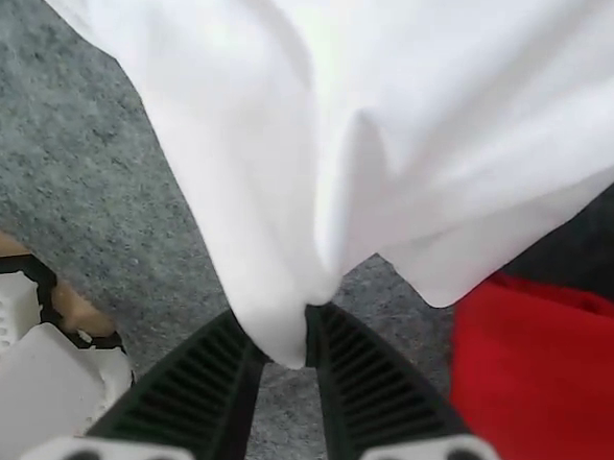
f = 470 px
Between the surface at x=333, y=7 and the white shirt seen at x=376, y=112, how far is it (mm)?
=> 28 millimeters
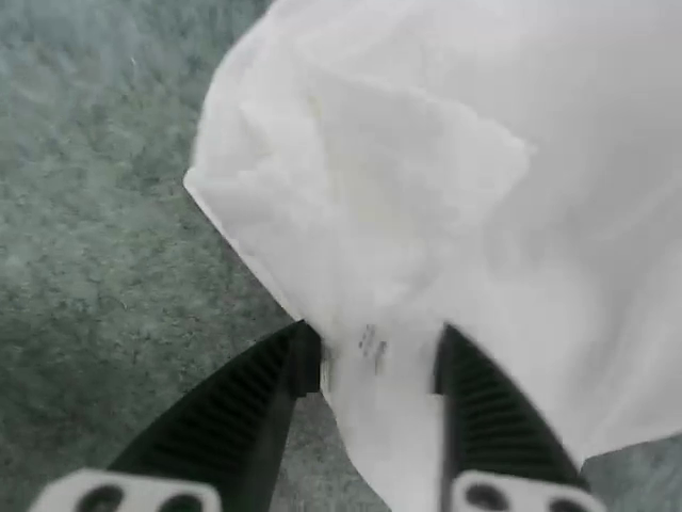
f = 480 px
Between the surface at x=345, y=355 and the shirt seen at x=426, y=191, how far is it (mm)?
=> 52 millimeters
